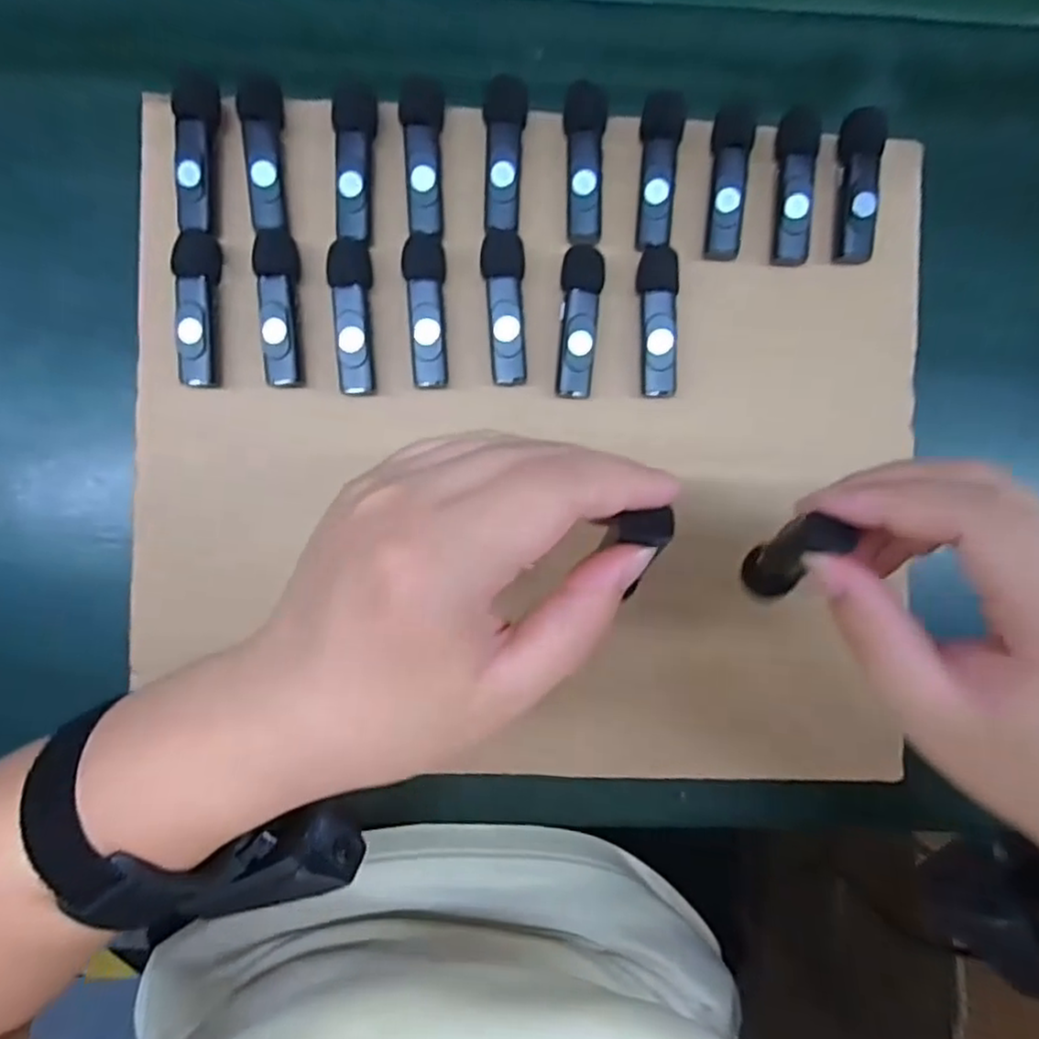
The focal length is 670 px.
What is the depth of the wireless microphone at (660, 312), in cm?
29.6
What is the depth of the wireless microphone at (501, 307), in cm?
29.4
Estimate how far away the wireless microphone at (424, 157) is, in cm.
29.2
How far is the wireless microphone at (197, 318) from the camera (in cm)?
28.9
